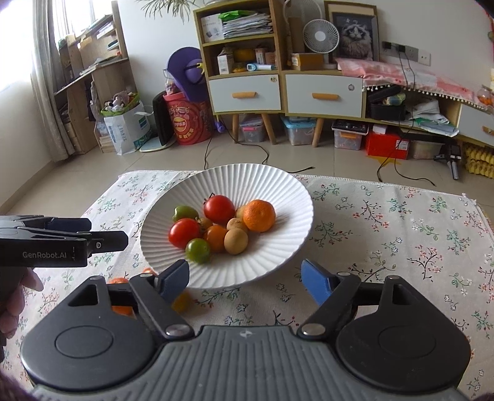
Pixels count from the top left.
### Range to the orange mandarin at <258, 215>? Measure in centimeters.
That's 25.5 cm.

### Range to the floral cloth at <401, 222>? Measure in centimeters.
That's 26.8 cm.

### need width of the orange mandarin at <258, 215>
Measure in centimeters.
It measures about 3.7 cm.

